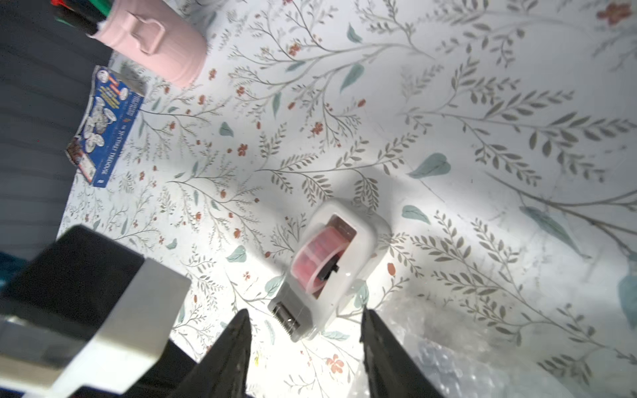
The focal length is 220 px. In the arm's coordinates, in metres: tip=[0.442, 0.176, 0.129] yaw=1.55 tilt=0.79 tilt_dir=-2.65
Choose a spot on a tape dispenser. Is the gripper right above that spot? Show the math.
Tape dispenser: at (337, 257)
Spot straight below the gripper: (368, 283)
Offset right in the image ~ -0.014 m
Offset up in the image ~ 0.022 m
Image right, in the arm's axes = (cos(yaw), sin(yaw)) = (cos(1.55), sin(1.55)) = (0.021, 1.000)
Image up, in the arm's axes = (-sin(yaw), cos(yaw)) = (-1.000, 0.021)
Move = offset right * image right + offset up * image up = -0.014 * (0.021, 1.000) + 0.022 * (-1.000, 0.021) = (-0.022, -0.014) m
New position = tip + move = (0.442, 0.176) + (-0.022, -0.014) = (0.420, 0.162) m
Length of the move = sqrt((-0.022)**2 + (-0.014)**2) = 0.026 m
Lined up (within 0.02 m)? 0.026 >= 0.02, so no
